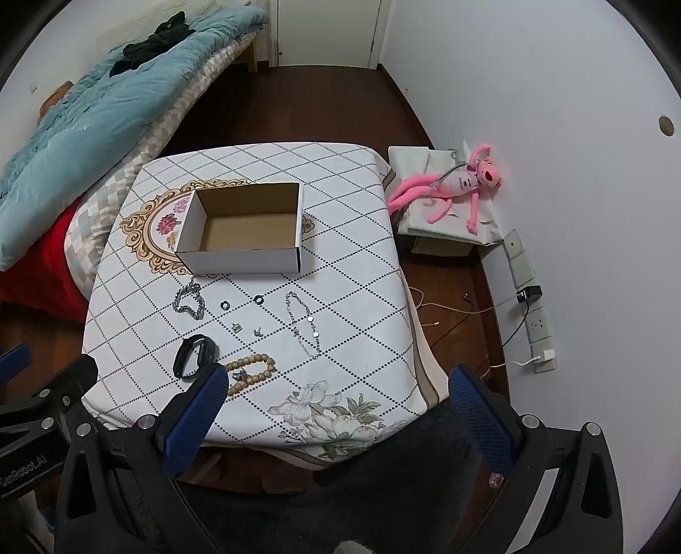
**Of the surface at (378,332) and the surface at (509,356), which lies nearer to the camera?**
surface at (378,332)

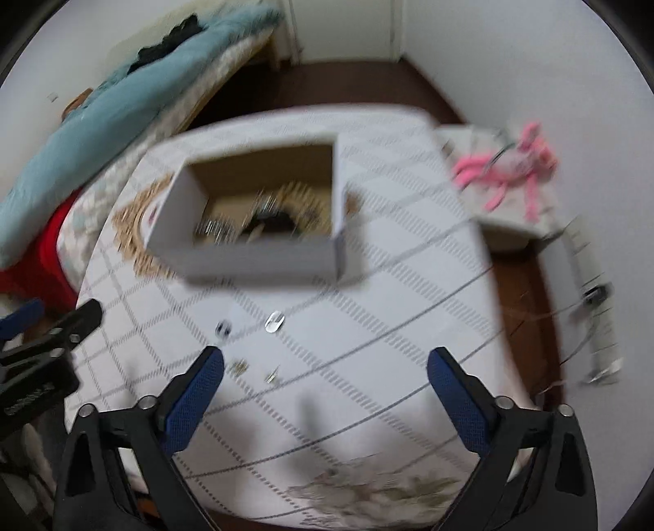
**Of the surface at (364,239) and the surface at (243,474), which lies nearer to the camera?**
surface at (243,474)

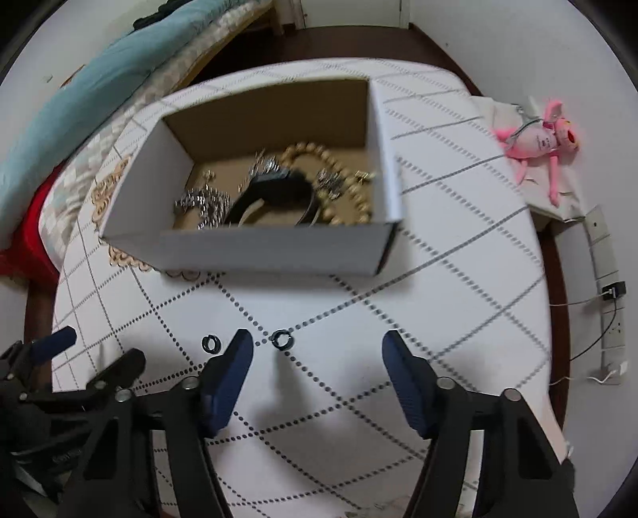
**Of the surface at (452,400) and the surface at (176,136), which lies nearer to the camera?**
surface at (452,400)

